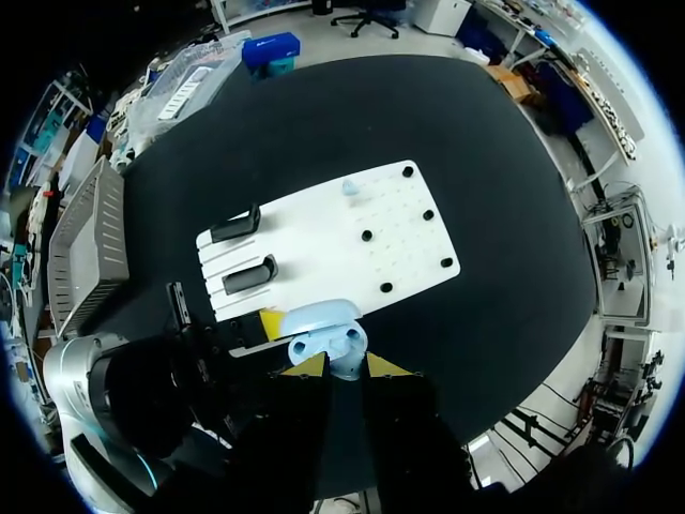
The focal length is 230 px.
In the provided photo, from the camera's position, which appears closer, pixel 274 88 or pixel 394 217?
pixel 394 217

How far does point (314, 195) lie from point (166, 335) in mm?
209

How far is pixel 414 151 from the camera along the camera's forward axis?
0.897 feet

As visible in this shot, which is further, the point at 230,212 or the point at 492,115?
the point at 492,115

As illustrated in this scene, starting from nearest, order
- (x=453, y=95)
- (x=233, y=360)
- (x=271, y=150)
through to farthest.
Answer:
1. (x=233, y=360)
2. (x=271, y=150)
3. (x=453, y=95)

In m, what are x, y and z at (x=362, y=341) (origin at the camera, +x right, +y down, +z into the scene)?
(0.008, 0.040, 0.120)

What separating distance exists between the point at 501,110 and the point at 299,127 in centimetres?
41.1

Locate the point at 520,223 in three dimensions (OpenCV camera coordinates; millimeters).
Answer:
(275, -72, 275)

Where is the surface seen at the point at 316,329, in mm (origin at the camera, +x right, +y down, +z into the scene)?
(-17, 33, 120)

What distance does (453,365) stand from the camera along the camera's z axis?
0.253 m

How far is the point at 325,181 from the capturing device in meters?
0.263

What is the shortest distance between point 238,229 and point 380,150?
206 mm

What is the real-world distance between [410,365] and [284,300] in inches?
6.64

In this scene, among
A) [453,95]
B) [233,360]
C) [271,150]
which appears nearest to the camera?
[233,360]

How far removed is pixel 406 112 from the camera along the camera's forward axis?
0.280 metres

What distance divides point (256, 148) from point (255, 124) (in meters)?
0.050

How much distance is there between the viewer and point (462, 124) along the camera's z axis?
0.935 ft

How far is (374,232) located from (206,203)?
22.6 centimetres

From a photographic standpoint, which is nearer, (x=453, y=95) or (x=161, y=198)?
(x=161, y=198)

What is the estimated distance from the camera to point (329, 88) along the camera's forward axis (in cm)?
27.9

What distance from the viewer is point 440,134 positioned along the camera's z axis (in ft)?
0.917

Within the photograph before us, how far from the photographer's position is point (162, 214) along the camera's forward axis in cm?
24.9

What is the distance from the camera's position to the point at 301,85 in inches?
10.95
